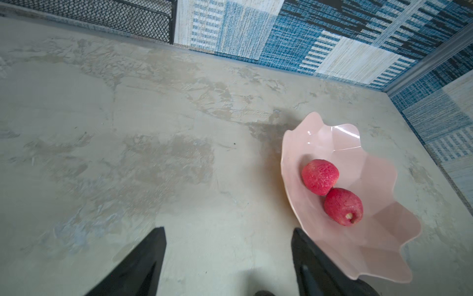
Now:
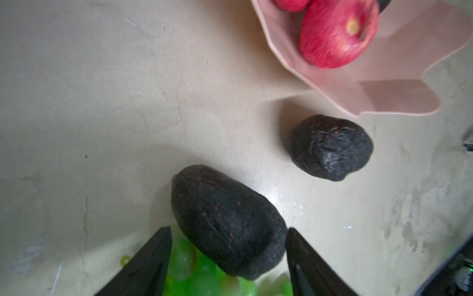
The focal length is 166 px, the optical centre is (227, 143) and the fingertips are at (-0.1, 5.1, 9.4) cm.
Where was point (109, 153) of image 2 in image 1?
[216, 272]
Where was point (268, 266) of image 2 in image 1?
out of view
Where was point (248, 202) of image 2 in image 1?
out of view
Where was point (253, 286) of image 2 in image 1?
out of view
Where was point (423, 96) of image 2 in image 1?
[400, 267]
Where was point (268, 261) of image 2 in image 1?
out of view
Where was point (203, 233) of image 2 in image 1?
out of view
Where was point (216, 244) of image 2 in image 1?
out of view
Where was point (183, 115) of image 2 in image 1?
[254, 253]
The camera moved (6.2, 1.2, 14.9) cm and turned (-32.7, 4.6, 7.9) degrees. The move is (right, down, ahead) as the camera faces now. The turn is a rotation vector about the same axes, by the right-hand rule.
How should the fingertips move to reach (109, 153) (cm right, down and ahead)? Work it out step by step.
In image 1: (216, 272)
Lens distortion: small
Corrected for the turn = (216, 272) rotated by (32.7, -4.6, -7.9) degrees = (214, 159)
Shift in x = 214 − 109 = 105 px
Pixels from centre = 214 − 227 = -13 px
Depth = (focal length × move right − pixels from centre × move ahead) / shift = (166 × 6.2 − (-13) × 14.9) / 105 = (1029.2 − (-193.7)) / 105 = 1222.9 / 105 = 11.6 cm
Right of the camera = (x − centre x) × depth / focal length = (109 − 227) × 11.6 / 166 = -8.2 cm
Down from the camera = (y − centre y) × depth / focal length = (153 − 143) × 11.6 / 166 = 0.7 cm
Offset = (right, down, depth) − fingertips = (-8.2, 0.7, 11.6) − (-0.1, 5.1, 9.4) = (-8.1, -4.4, 2.2) cm
Is that point where the fingertips would close? no
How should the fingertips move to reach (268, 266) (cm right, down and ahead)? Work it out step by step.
In image 1: out of view, so can't triangulate
Depth ≈ 10.7 cm
Right of the camera ≈ 2.7 cm
Down from the camera ≈ 7.5 cm
Offset = (right, down, depth) − fingertips = (2.7, 7.5, 10.7) − (-0.1, 5.1, 9.4) = (2.8, 2.4, 1.3) cm
Is that point where the fingertips would close? no
